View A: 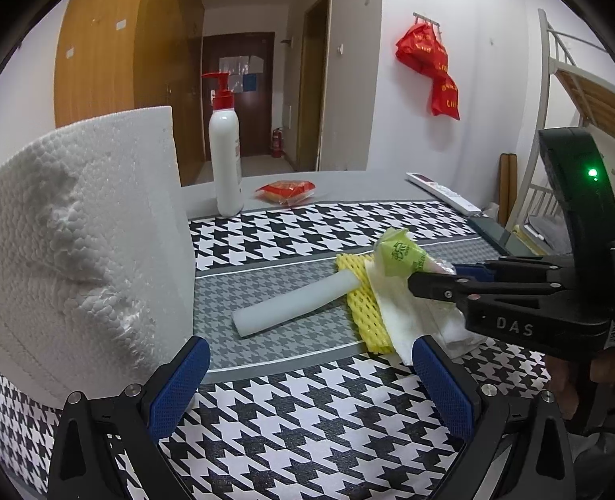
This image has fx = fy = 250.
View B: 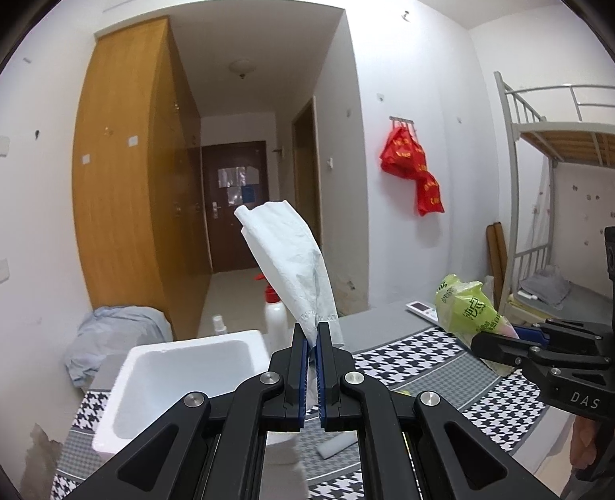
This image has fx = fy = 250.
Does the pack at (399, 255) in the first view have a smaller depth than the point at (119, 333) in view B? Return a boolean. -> true
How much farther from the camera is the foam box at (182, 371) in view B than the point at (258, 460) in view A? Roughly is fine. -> 15 centimetres
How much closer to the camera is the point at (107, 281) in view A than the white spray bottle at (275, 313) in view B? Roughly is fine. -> 34 centimetres
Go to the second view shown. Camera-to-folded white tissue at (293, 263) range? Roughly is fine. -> 13 centimetres
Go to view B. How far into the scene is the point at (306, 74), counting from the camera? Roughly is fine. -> 207 centimetres
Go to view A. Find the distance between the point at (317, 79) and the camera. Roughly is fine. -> 217 centimetres
